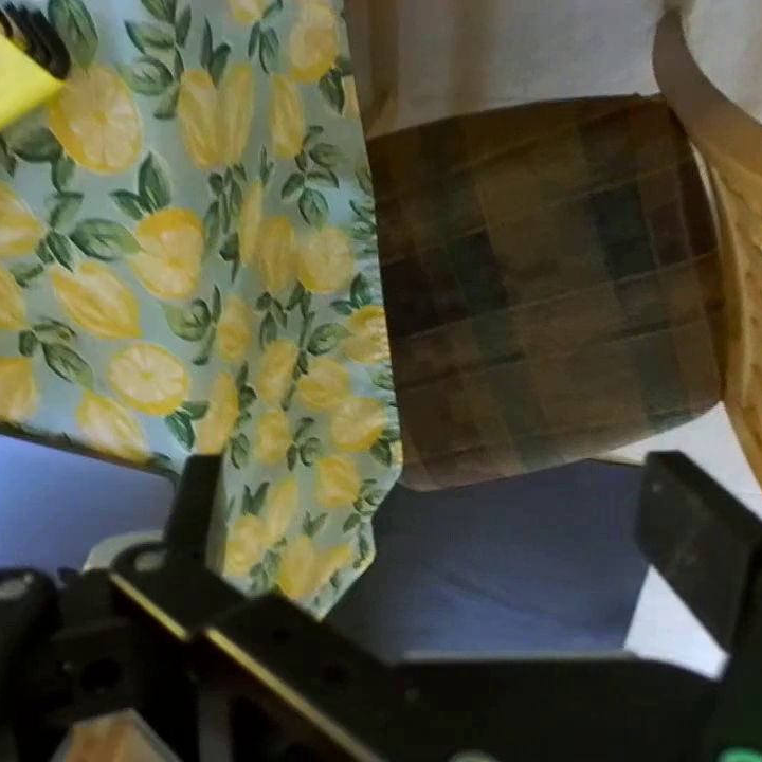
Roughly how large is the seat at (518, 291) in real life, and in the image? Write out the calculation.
Real span ≈ 34.9 cm
Endpoints: (385, 307), (721, 269)
Apparent span = √((721 − 385)² + (307 − 269)²) = 338 px
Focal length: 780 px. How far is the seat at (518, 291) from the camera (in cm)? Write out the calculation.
Depth = focal length × real span ÷ apparent span = 780 × 34.9 ÷ 338 = 80.5 cm
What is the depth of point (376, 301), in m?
0.90
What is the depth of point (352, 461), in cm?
100.5
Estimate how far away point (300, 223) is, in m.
0.84
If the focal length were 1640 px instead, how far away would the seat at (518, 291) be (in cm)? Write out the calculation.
Depth = focal length × real span ÷ apparent span = 1640 × 34.9 ÷ 338 = 169.3 cm
